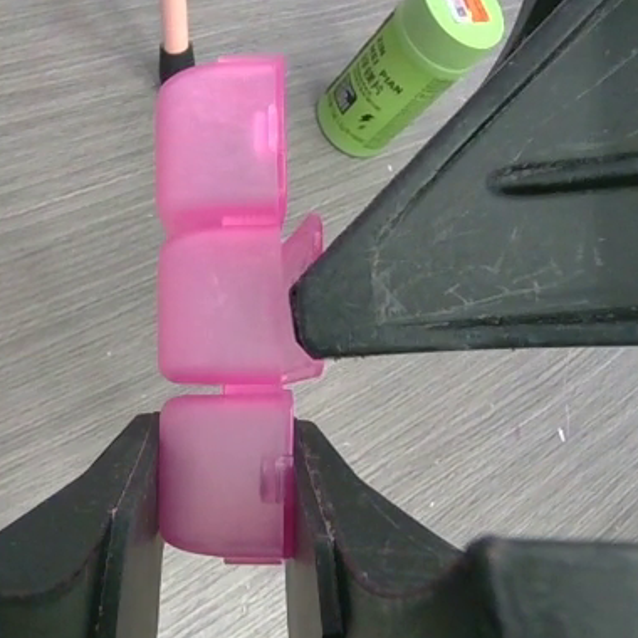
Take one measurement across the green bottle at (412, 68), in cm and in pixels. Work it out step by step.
Actual span ≈ 4.6 cm
Edges: (376, 32), (439, 95)
Span in the image = √((439 - 376)² + (95 - 32)²) = 89 px
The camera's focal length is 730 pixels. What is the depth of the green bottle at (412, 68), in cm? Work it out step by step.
Depth = focal length × actual span / span in the image = 730 × 4.6 / 89 = 37.7 cm
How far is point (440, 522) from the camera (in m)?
0.390
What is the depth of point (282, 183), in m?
0.121
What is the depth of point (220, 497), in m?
0.120
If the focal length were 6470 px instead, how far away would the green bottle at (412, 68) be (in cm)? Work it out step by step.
Depth = focal length × actual span / span in the image = 6470 × 4.6 / 89 = 334.4 cm
